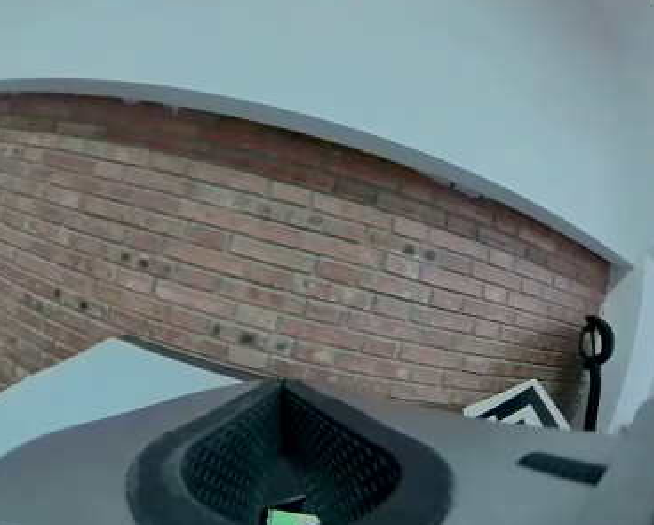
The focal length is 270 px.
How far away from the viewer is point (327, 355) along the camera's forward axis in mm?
725

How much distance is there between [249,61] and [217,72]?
84 mm

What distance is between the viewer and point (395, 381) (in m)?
0.766

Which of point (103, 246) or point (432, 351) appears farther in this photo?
point (432, 351)

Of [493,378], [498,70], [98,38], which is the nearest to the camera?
[98,38]

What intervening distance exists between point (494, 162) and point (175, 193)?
2.906ft

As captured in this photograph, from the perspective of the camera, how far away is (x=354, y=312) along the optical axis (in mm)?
739

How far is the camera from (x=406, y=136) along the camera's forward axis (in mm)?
623

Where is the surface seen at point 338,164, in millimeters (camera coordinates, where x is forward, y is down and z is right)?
(728, -273, 37)

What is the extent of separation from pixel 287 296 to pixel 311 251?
0.445 ft

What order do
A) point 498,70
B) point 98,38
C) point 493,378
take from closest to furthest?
point 98,38 < point 498,70 < point 493,378

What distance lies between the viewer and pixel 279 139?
69.3 centimetres

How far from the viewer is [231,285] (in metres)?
0.671

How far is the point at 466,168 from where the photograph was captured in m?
0.659

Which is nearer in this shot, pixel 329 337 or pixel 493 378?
pixel 329 337

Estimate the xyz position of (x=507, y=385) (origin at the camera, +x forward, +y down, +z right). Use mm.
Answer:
(858, 436, 655)

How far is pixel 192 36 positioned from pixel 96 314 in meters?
0.818

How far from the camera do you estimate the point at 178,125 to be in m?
0.632

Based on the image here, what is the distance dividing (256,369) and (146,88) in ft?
2.651

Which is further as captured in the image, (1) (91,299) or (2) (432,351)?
(2) (432,351)

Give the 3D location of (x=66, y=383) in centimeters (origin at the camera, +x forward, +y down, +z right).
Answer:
(31.6, 22.4, -44.2)

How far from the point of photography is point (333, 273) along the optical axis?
2.384 ft

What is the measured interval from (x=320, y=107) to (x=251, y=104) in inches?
6.52
